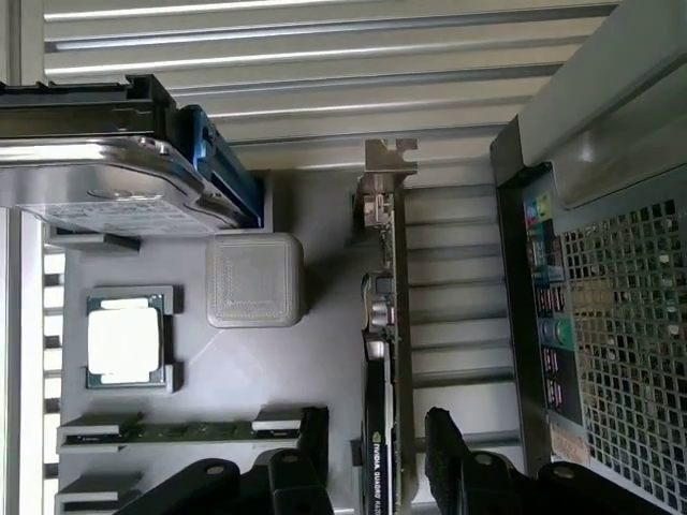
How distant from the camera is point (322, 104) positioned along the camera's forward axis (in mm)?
284

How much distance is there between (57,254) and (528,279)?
0.30 m

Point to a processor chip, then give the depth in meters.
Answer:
(126, 341), 0.246 meters

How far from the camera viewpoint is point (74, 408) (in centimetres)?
25.6

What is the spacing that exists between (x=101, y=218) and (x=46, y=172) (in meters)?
0.07

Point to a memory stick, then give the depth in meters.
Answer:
(183, 430), 0.243 meters

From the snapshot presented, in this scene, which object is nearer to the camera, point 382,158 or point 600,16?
point 382,158

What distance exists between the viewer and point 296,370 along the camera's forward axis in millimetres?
261

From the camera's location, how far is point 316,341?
10.37 inches

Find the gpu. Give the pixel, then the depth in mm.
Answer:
(382, 354), 189 mm

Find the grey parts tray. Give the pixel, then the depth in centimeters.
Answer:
[321, 354], 26.3 centimeters

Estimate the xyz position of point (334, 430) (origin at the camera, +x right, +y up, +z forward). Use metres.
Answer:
(-0.005, -0.103, 0.258)

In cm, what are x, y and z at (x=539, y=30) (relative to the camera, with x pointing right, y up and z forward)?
(13.5, 15.9, 28.7)

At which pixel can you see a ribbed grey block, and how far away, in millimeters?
[253,278], 126 millimeters

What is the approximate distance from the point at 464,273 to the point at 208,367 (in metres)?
0.17

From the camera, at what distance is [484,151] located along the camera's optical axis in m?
0.28

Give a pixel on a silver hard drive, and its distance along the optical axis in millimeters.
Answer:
(97, 182), 147 millimeters

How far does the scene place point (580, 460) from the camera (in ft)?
0.71

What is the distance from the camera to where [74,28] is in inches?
11.51

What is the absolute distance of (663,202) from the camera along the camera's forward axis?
5.70 inches

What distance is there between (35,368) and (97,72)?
203 mm

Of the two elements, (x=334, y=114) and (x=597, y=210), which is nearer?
(x=597, y=210)

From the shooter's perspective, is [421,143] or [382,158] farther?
[421,143]
